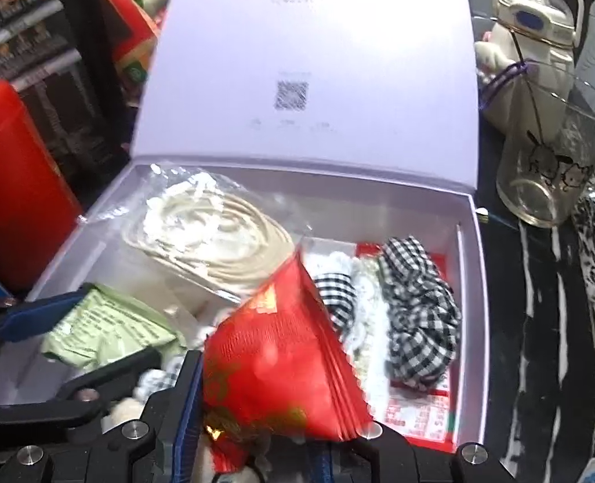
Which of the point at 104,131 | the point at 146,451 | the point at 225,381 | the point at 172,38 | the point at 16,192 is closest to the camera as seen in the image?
the point at 146,451

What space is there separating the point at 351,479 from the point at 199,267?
124 mm

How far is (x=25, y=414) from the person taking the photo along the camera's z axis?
8.2 centimetres

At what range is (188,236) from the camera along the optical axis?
16.9cm

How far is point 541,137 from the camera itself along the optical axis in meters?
0.19

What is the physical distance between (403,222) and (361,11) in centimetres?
13.9

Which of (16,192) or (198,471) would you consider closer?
(198,471)

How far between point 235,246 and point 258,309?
0.09 metres

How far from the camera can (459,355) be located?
14.6 cm

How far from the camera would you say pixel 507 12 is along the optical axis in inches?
9.15

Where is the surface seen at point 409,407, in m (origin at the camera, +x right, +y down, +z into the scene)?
(0.047, 0.065, 0.128)

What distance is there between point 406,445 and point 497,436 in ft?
0.41

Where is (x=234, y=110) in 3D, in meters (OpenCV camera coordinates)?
(-0.037, -0.082, 0.210)

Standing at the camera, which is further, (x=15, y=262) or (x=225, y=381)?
(x=15, y=262)

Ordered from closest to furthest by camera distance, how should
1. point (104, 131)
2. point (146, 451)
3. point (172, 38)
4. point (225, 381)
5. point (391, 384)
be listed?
point (146, 451)
point (225, 381)
point (391, 384)
point (172, 38)
point (104, 131)

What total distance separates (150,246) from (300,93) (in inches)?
4.88

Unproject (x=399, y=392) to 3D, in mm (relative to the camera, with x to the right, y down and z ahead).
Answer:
(43, 61, 133)

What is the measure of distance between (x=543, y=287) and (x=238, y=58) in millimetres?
256

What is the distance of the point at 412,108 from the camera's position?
0.615ft

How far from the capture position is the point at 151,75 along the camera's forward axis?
22.7 centimetres

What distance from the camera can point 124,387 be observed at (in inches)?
4.85

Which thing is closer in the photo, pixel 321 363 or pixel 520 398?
pixel 321 363

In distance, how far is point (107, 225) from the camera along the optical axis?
20.9cm
